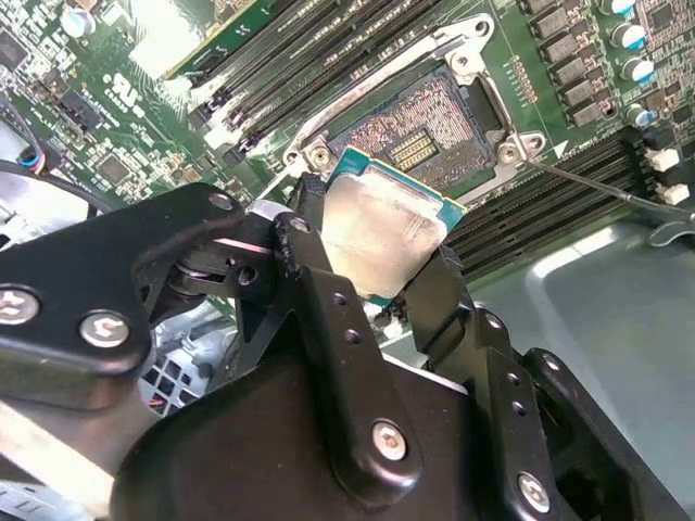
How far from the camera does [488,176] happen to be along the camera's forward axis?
7.87 inches

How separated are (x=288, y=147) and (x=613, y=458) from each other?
0.162m

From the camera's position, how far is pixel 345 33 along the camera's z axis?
0.543 feet

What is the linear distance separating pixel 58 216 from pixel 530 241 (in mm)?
251

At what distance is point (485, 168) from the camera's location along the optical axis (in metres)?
0.197

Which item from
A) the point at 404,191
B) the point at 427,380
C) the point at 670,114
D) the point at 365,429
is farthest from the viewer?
the point at 670,114

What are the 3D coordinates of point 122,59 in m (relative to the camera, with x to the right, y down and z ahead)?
(-0.091, -0.082, 0.175)

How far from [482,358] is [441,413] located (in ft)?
0.069

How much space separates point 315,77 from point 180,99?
5.9cm

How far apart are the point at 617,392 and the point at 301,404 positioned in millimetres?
148

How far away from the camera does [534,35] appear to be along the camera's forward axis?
16.7cm

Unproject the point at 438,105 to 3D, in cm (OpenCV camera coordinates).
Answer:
(3.9, -6.4, 18.1)

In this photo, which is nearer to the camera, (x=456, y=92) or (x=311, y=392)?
(x=311, y=392)

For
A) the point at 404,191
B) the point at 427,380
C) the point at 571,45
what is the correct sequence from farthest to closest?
1. the point at 571,45
2. the point at 404,191
3. the point at 427,380

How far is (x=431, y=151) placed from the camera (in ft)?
0.636

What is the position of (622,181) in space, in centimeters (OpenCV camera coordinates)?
(13.0, -3.6, 19.9)

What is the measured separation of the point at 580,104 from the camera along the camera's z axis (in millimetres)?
180

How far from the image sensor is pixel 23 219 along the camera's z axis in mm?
234

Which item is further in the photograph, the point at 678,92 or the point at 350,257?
the point at 678,92

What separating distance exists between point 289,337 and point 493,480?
0.150ft

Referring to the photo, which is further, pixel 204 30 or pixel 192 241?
pixel 204 30

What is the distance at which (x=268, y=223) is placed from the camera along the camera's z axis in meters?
0.117

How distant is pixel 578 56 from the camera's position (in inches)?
6.58
